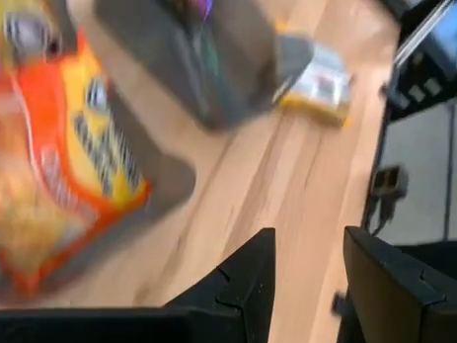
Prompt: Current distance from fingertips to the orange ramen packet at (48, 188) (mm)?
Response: 157 mm

